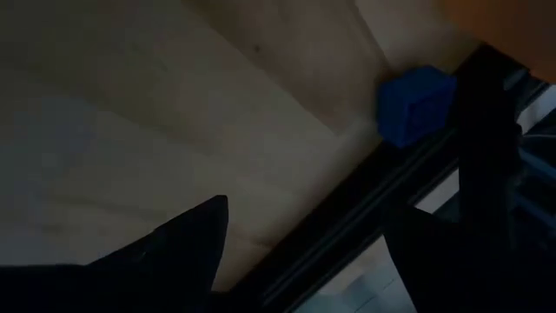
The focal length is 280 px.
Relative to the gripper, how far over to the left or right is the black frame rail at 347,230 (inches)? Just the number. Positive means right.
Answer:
+1.4
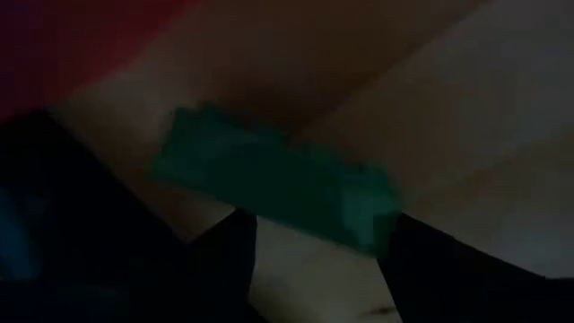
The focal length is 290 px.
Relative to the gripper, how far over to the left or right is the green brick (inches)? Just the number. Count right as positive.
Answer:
-0.5
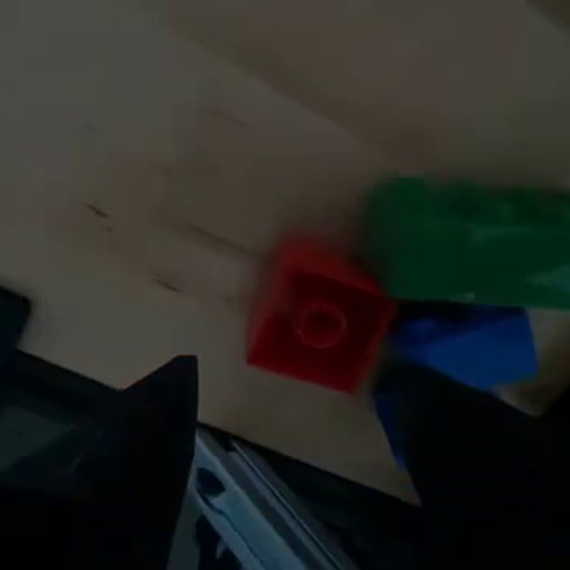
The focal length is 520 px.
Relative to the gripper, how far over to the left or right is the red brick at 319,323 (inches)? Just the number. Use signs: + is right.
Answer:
+0.3
